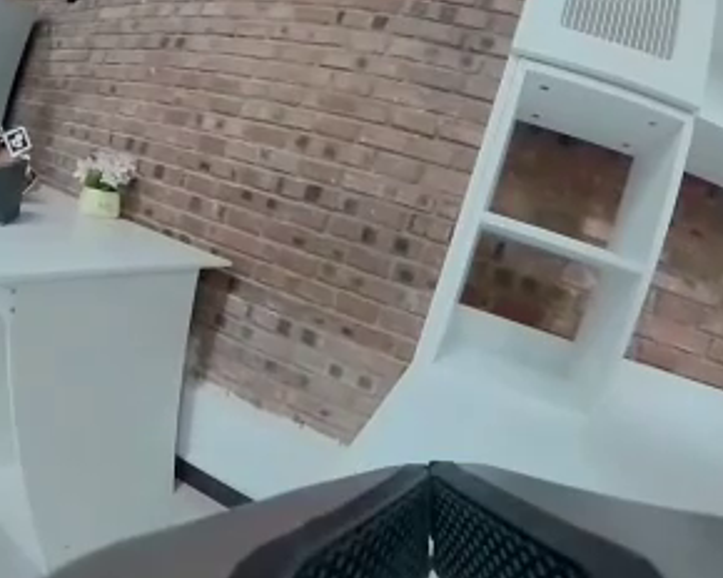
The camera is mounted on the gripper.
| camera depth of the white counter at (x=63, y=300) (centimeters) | 56.0 |
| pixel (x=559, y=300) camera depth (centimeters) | 73.4 |
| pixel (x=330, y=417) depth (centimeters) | 93.6 |
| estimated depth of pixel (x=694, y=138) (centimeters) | 43.6 |
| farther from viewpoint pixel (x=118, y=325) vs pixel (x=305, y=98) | pixel (x=305, y=98) |
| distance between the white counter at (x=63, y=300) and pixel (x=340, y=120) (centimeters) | 67.8 |
